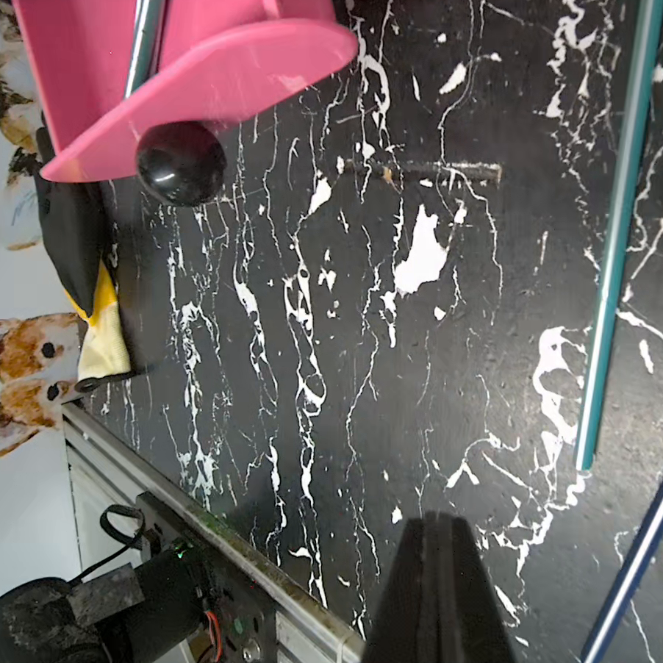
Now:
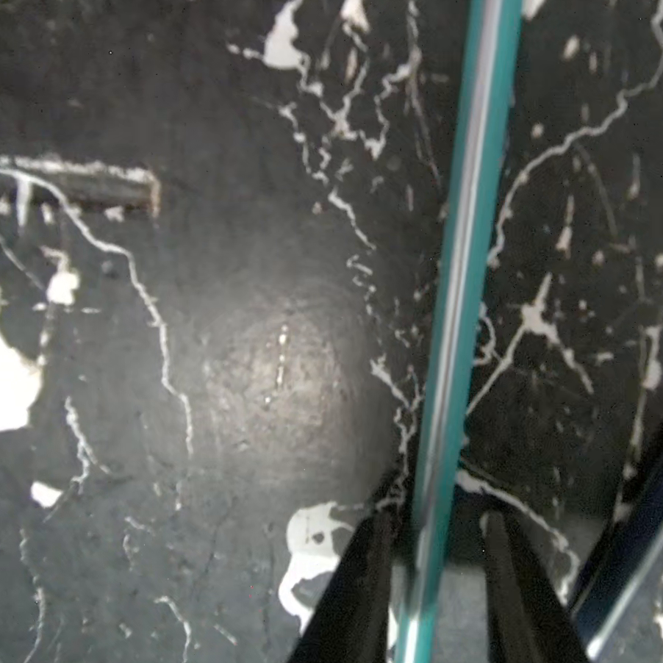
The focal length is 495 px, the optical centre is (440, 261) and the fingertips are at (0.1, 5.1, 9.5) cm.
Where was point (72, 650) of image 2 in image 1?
[437, 400]
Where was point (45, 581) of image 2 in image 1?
[432, 359]
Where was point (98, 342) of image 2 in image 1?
[470, 240]
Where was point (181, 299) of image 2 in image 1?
[503, 219]
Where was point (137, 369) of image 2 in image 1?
[483, 252]
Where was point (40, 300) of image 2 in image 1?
[451, 221]
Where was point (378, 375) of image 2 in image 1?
[587, 256]
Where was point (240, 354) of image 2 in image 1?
[525, 245]
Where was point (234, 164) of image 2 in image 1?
[531, 159]
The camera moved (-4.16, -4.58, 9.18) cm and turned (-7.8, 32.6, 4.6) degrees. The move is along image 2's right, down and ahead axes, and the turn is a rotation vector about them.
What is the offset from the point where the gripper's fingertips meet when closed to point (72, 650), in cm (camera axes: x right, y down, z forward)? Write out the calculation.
Match in image 1: (437, 400)
Lens distortion: small
Corrected for the turn = (437, 400) rotated by (7.8, -32.6, -4.6) degrees = (136, 358)
Shift in y = 358 - 650 = -292 px
Pixels from centre = 358 - 261 = 97 px
Depth = (focal length * move down - pixels from centre * move ahead) / shift = (495 * (-4.58) - 97 * 9.18) / (-292) = (-2267.1 - 890.46) / (-292) = -3157.56 / (-292) = 10.8 cm
Right of the camera ≈ -8.1 cm
Down from the camera ≈ 8.0 cm
From the fingertips = (right, down, depth) - fingertips = (-8.1, 8.0, 10.8) - (0.1, 5.1, 9.5) = (-8.2, 2.9, 1.3) cm
If I closed now, would that point be between the fingertips? no
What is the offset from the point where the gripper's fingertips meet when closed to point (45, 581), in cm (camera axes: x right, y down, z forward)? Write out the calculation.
Match in image 1: (432, 359)
Lens distortion: small
Corrected for the turn = (432, 359) rotated by (7.8, -32.6, -4.6) degrees = (123, 314)
Shift in y = 314 - 581 = -267 px
Pixels from centre = 314 - 261 = 53 px
Depth = (focal length * move down - pixels from centre * move ahead) / shift = (495 * (-4.58) - 53 * 9.18) / (-267) = (-2267.1 - 486.54) / (-267) = -2753.64 / (-267) = 10.3 cm
Right of the camera ≈ -8.2 cm
Down from the camera ≈ 6.2 cm
From the fingertips = (right, down, depth) - fingertips = (-8.2, 6.2, 10.3) - (0.1, 5.1, 9.5) = (-8.3, 1.1, 0.8) cm
If I closed now, would that point be between the fingertips? no
